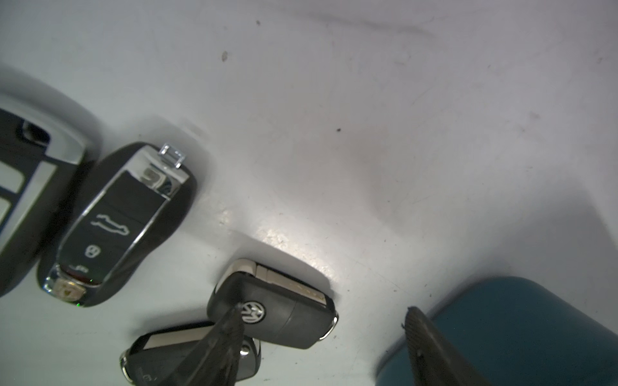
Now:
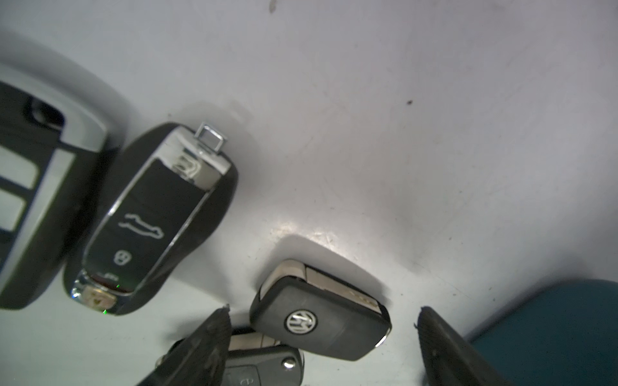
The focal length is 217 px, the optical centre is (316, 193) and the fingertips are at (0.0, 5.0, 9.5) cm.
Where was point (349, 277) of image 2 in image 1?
[299, 274]
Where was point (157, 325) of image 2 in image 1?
[123, 320]
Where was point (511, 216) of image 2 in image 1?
[434, 222]
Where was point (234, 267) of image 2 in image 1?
[196, 264]
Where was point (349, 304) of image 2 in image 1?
[294, 295]
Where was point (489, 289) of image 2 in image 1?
[424, 285]
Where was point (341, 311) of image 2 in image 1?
[286, 302]
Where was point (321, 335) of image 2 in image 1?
[270, 324]
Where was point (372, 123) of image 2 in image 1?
[309, 145]
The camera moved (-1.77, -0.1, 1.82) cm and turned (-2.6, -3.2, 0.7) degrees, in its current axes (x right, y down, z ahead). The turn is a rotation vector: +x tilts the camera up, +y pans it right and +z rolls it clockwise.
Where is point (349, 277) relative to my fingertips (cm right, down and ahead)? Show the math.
Match in image 1: (299, 274)
Lens distortion: small
Without the rotation = (299, 274) rotated by (2.6, 3.2, -0.7) degrees = (312, 263)
Shift in x = 312 − 349 = -37 px
Pixels from centre = 312 − 316 = -4 px
Depth = (focal length × move right − pixels from centre × move ahead) / shift = (217 × (-1.77) − (-4) × 1.82) / (-37) = (-384.09 − (-7.28)) / (-37) = -376.81 / (-37) = 10.2 cm
Right of the camera ≈ 1.6 cm
Down from the camera ≈ 3.7 cm
From the fingertips = (right, down, depth) − fingertips = (1.6, 3.7, 10.2) − (0.0, 5.0, 9.5) = (1.6, -1.3, 0.7) cm
Between the fingers? maybe
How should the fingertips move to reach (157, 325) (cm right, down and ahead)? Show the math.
Match in image 1: (123, 320)
Lens distortion: small
Without the rotation = (123, 320) rotated by (2.6, 3.2, -0.7) degrees = (149, 304)
Shift in y = 304 − 325 = -21 px
Pixels from centre = 304 − 193 = 111 px
Depth = (focal length × move down − pixels from centre × move ahead) / shift = (217 × (-0.1) − 111 × 1.82) / (-21) = (-21.7 − 202.02) / (-21) = -223.72 / (-21) = 10.7 cm
Right of the camera ≈ -7.9 cm
Down from the camera ≈ 6.2 cm
From the fingertips = (right, down, depth) − fingertips = (-7.9, 6.2, 10.7) − (0.0, 5.0, 9.5) = (-7.9, 1.2, 1.2) cm
Between the fingers? no
